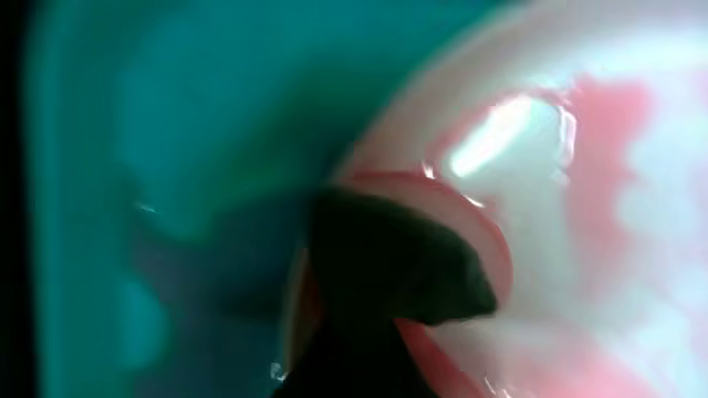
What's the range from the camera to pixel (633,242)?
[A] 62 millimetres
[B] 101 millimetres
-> [B] 101 millimetres
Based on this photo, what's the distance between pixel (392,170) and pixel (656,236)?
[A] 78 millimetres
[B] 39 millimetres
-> [A] 78 millimetres
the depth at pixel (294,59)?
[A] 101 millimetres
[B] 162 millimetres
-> [A] 101 millimetres
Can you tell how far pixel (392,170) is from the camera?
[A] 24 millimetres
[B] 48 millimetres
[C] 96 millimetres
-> [C] 96 millimetres
